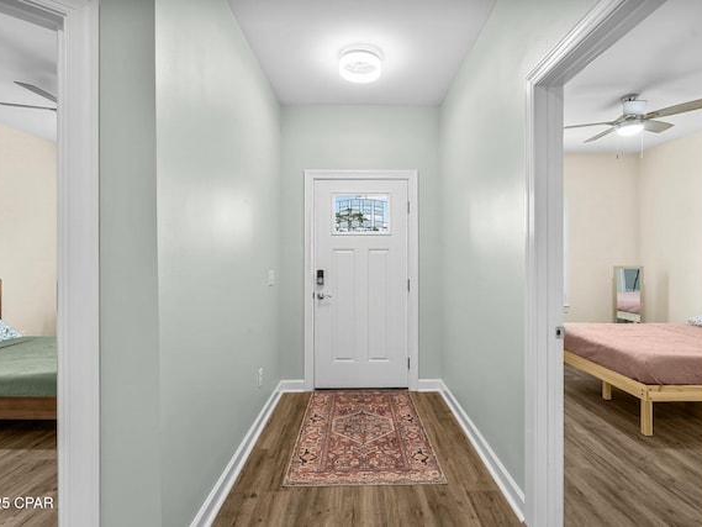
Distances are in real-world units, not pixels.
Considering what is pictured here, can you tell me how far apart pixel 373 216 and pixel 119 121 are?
93.5 inches

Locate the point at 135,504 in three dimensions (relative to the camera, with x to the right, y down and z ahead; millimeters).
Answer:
(-784, 875, 1398)

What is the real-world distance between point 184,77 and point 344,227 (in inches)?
82.0

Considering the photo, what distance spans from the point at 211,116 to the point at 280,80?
4.47 feet

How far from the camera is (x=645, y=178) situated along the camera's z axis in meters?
4.83

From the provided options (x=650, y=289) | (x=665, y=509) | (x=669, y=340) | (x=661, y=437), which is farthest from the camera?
(x=650, y=289)

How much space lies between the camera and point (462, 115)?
276cm

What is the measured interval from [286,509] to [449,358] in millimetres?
1805

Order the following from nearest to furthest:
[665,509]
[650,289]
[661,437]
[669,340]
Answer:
[665,509]
[661,437]
[669,340]
[650,289]

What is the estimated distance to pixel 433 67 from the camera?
278cm

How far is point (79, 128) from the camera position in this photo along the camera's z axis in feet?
4.46

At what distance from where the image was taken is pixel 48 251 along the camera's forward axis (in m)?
4.03

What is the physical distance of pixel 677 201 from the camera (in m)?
4.43

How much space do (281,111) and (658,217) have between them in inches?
185

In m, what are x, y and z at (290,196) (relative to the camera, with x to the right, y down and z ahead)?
(-0.55, -0.61, 3.49)

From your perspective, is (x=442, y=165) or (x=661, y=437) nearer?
(x=661, y=437)

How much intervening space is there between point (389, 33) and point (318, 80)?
80 centimetres

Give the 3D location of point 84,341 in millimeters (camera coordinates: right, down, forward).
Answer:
(-948, 277, 1373)

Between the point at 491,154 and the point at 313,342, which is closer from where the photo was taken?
the point at 491,154

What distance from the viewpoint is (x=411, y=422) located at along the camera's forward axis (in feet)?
9.16

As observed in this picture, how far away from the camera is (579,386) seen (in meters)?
3.55

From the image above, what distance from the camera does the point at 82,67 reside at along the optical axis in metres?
1.36

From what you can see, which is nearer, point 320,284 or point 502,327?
point 502,327
